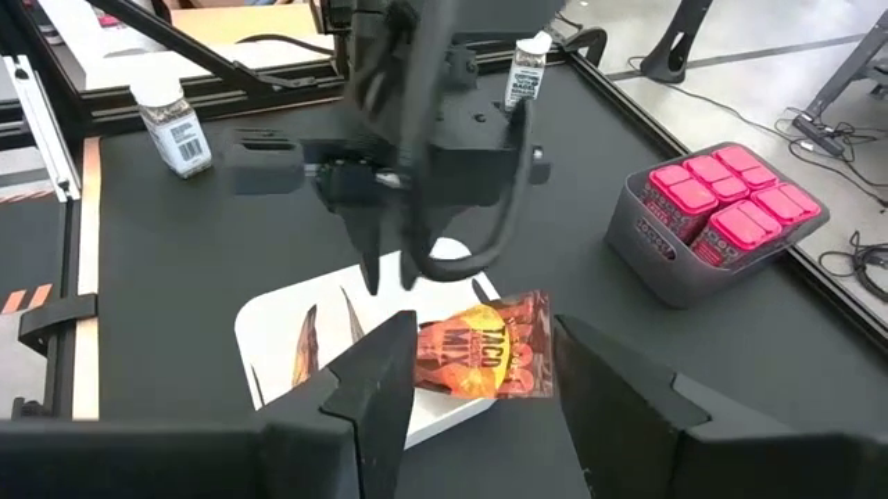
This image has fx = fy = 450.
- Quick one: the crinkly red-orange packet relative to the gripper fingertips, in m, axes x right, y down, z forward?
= 0.020, 0.057, 0.239
